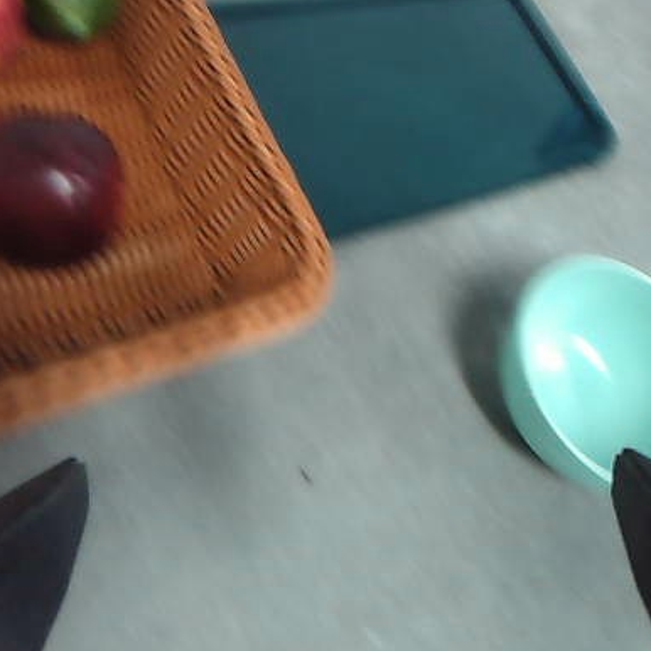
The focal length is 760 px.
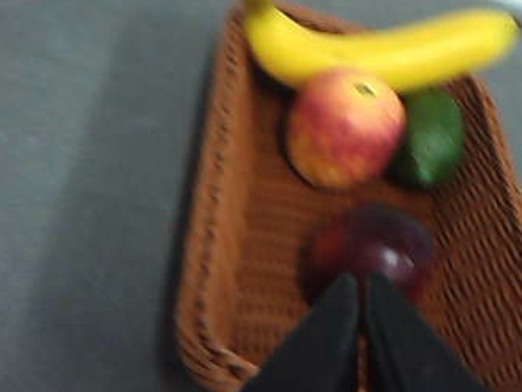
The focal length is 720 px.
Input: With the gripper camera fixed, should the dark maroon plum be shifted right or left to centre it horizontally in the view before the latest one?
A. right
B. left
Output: A
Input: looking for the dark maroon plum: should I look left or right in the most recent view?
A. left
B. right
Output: B
